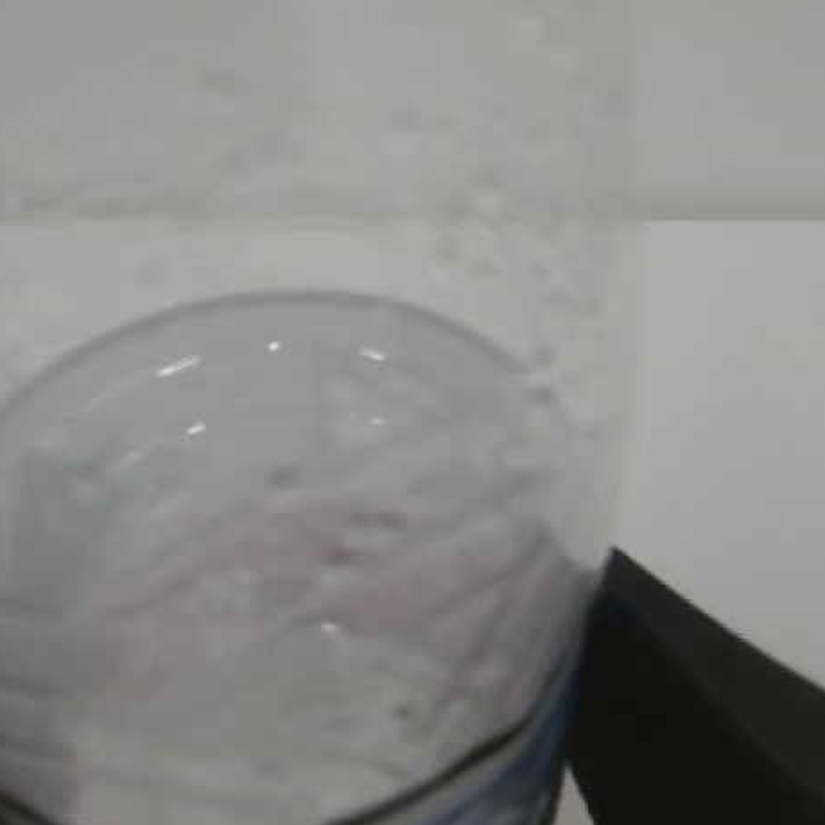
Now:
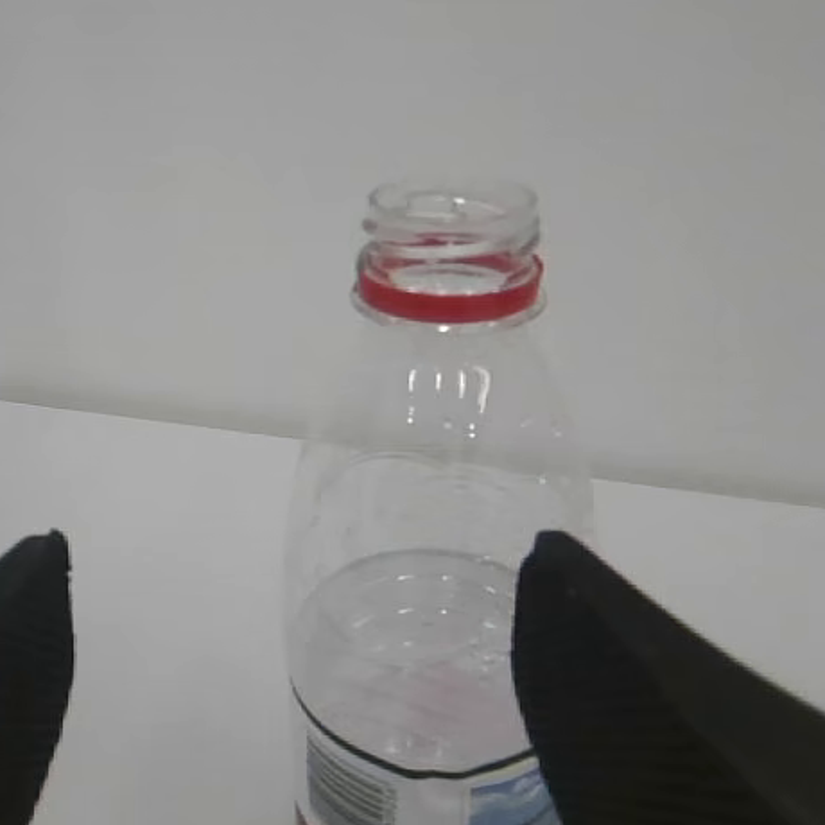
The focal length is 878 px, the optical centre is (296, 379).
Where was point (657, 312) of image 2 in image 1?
out of view
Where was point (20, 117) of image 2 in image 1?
out of view
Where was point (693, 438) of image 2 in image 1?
[662, 151]
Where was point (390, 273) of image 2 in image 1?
out of view
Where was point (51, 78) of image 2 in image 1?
out of view
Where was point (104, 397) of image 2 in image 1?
out of view
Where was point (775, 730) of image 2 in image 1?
on the gripper
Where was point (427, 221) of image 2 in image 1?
out of view
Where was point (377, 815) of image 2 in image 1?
out of view
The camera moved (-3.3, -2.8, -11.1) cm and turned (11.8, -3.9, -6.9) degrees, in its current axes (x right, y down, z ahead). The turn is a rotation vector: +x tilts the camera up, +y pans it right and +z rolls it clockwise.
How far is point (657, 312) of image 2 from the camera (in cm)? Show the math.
Match in image 1: out of view, so can't triangulate
Depth ≈ 41.2 cm
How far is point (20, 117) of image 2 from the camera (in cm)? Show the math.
Match in image 1: out of view, so can't triangulate
Depth ≈ 45.3 cm
